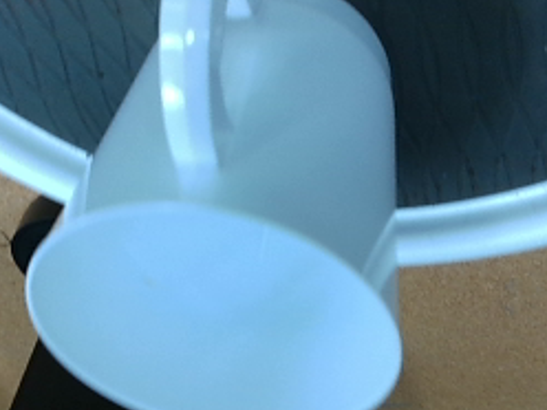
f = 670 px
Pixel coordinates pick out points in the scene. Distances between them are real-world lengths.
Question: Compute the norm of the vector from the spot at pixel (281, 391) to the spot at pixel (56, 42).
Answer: 0.112 m

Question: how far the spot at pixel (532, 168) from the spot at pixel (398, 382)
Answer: 0.493 m

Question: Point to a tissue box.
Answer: No tissue box in view, so I can't say.

